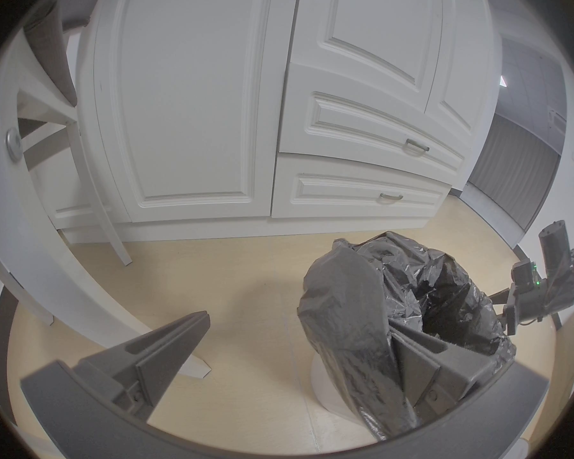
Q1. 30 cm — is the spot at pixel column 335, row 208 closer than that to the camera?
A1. No

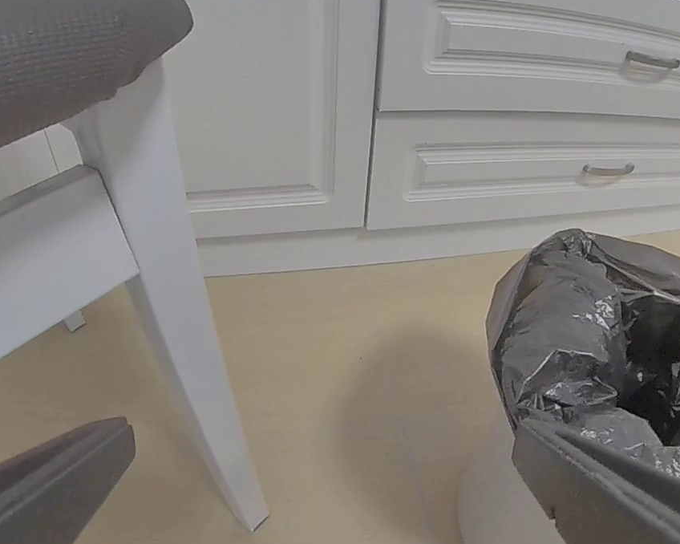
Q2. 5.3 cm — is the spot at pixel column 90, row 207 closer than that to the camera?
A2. No

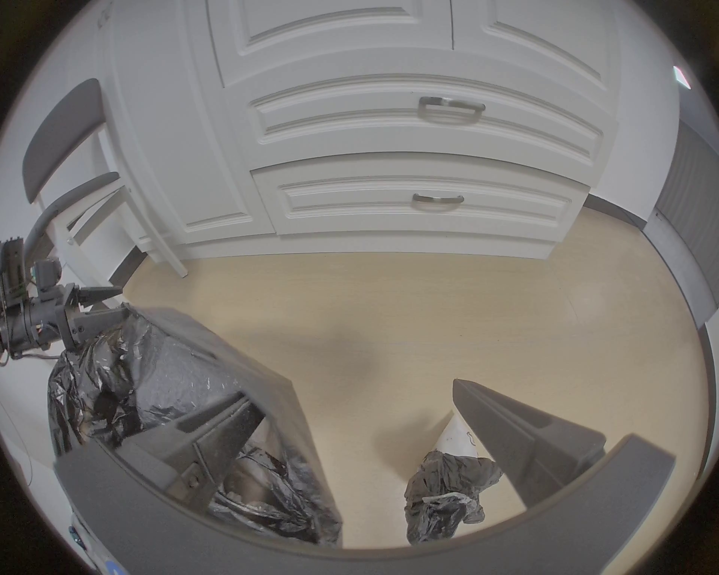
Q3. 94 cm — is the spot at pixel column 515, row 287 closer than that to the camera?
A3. Yes

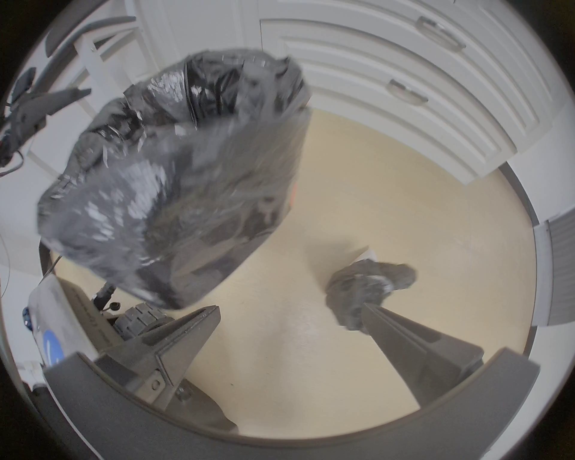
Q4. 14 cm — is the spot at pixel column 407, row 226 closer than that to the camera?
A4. No

